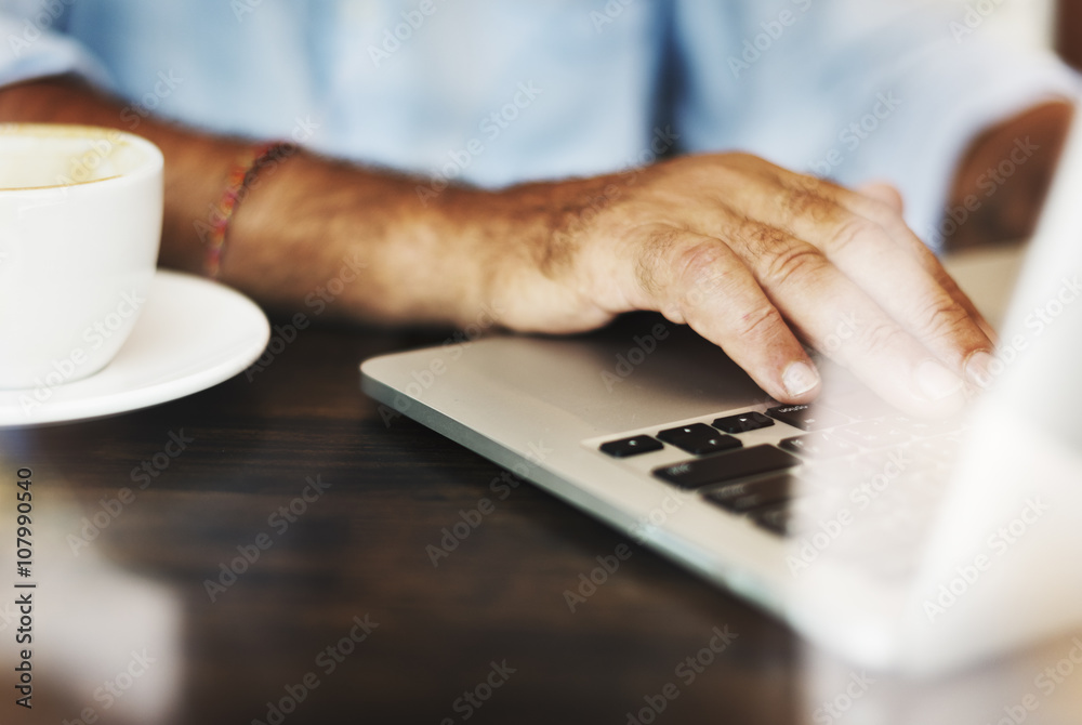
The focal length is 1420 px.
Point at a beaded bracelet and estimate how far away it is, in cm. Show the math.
Location: (238, 194)
Edges: (207, 275), (271, 142)
Size in the image = √((271 - 207)² + (275 - 142)²) = 148 px
Actual size ≈ 6.0 cm
Depth = focal length × actual size / size in the image = 1420 × 6.0 / 148 = 57.6 cm
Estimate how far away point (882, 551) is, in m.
0.339
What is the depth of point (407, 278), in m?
0.539
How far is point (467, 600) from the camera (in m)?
0.347
